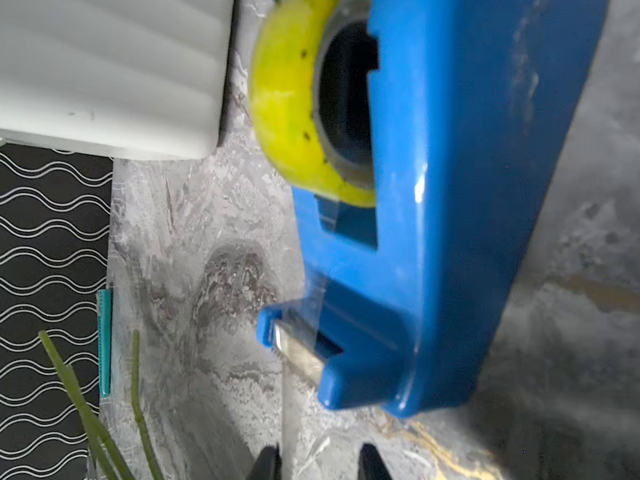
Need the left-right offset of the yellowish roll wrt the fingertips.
0.7 cm left
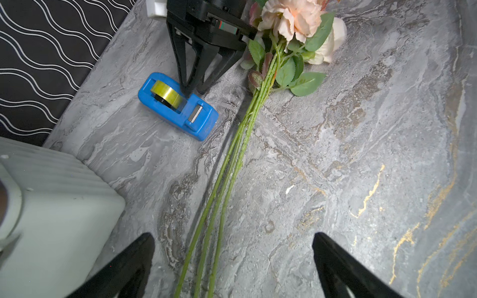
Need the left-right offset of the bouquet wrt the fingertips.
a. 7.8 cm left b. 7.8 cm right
b.
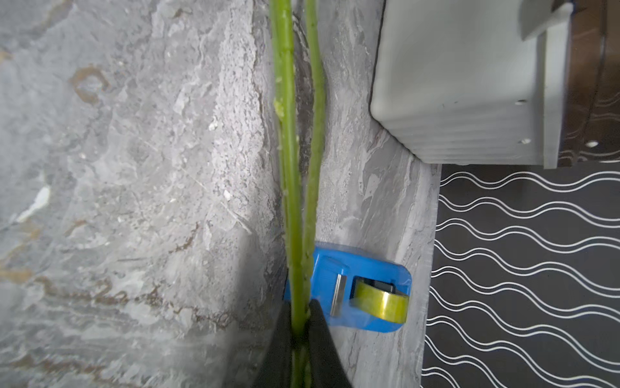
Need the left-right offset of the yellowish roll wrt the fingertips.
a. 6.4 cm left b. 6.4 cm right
b.
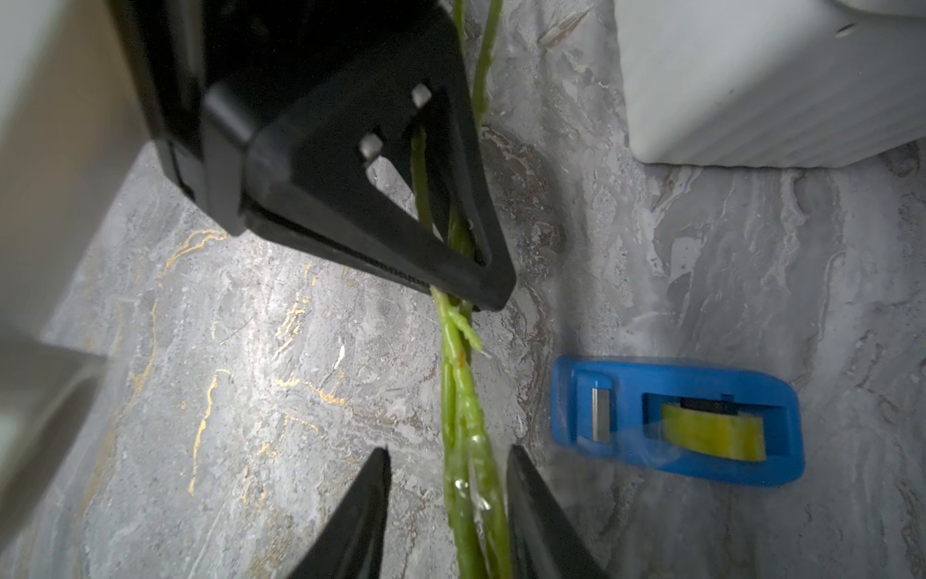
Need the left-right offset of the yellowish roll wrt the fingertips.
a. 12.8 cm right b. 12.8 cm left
a.
